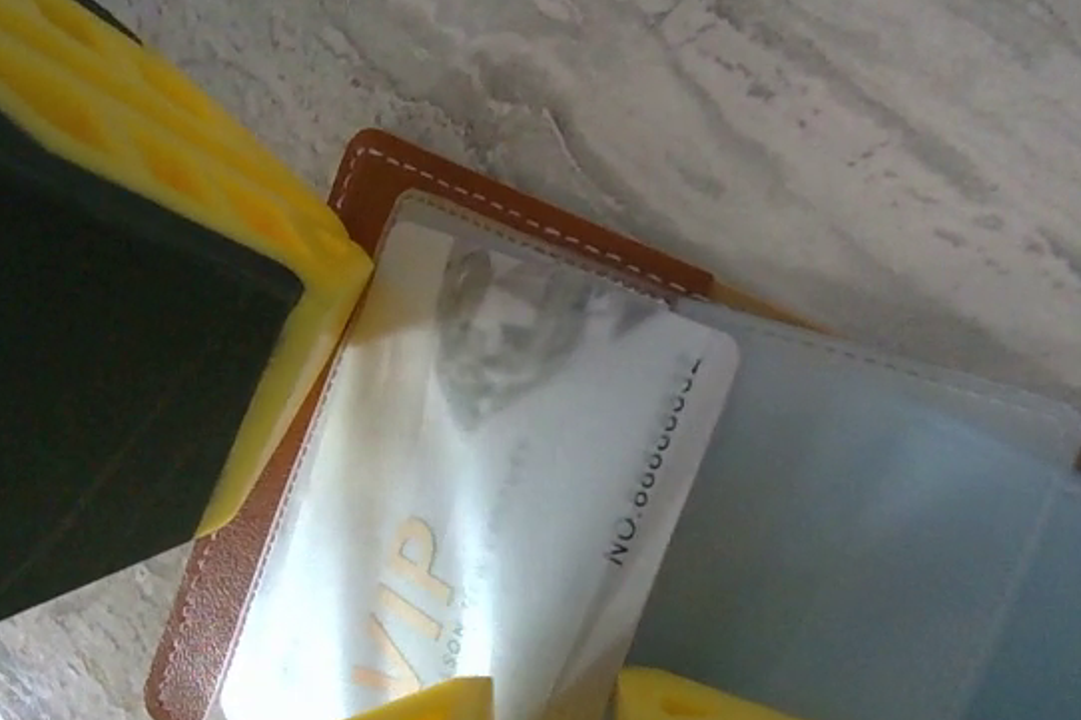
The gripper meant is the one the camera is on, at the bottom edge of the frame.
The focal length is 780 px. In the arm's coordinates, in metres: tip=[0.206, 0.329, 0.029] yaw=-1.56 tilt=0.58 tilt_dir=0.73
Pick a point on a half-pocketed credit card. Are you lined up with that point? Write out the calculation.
Half-pocketed credit card: pixel (503, 455)
Where the gripper would land: (553, 710)
Gap right in the image ≈ -0.007 m
Gap up in the image ≈ 0.031 m
Image right, in the arm's axes = (cos(yaw), sin(yaw)) = (cos(-1.56), sin(-1.56)) = (0.011, -1.000)
Image up, in the arm's axes = (-sin(yaw), cos(yaw)) = (1.000, 0.011)
Move = gap right · image right + gap up · image up = -0.007 · (0.011, -1.000) + 0.031 · (1.000, 0.011) = (0.031, 0.007) m
Target = tip + move = (0.206, 0.329) + (0.031, 0.007) = (0.237, 0.336) m
Distance to move = √(0.031² + 0.007²) = 0.032 m
Lined up (within 0.02 m)? 0.032 ≥ 0.02, so no
